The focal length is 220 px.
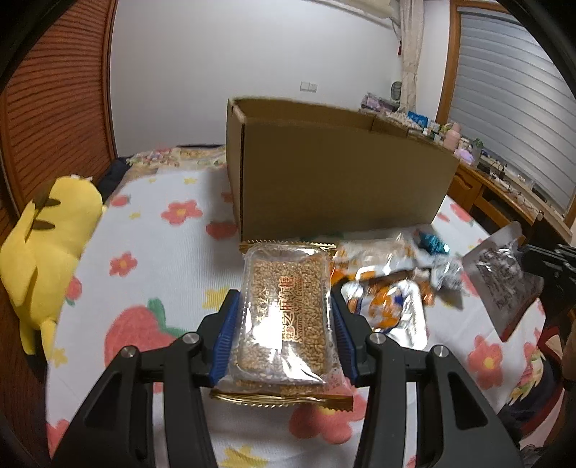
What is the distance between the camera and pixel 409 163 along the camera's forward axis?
0.21 metres

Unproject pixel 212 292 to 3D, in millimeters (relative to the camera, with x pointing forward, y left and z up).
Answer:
(172, 61, -45)

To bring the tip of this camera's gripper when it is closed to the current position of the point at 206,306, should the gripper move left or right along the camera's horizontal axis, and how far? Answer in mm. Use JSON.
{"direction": "left", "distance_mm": 63}

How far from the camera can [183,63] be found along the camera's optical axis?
4.140 feet

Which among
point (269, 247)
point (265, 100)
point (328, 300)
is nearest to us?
point (328, 300)

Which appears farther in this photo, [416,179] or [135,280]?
[416,179]

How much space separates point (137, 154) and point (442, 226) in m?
1.36

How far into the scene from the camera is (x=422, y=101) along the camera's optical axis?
153.0 centimetres

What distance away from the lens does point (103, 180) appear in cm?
67.0

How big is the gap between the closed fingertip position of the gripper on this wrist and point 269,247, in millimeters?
31

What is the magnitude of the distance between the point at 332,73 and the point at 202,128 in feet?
4.40

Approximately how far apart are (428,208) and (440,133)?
177.1 centimetres

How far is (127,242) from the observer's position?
20.0cm

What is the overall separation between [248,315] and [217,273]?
0.10 meters

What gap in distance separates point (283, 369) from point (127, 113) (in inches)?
87.65

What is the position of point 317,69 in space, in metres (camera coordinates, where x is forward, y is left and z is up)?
(1.616, -0.290, 1.578)

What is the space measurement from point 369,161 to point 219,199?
7.56 inches

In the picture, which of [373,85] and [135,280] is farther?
[373,85]

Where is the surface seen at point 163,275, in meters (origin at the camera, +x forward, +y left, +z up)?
(0.176, 0.111, -0.034)

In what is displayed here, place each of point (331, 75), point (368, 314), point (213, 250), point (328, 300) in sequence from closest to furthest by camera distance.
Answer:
1. point (328, 300)
2. point (368, 314)
3. point (213, 250)
4. point (331, 75)

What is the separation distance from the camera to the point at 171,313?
0.15 metres

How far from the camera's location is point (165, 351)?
0.07 meters

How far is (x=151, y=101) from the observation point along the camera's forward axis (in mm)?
1376

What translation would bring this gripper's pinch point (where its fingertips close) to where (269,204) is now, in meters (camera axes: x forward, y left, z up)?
(0.068, 0.015, 0.066)

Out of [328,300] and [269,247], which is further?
[269,247]

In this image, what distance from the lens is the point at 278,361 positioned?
8.9 cm

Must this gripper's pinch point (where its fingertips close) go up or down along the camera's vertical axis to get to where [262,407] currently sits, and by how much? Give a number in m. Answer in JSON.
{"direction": "down", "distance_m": 0.071}
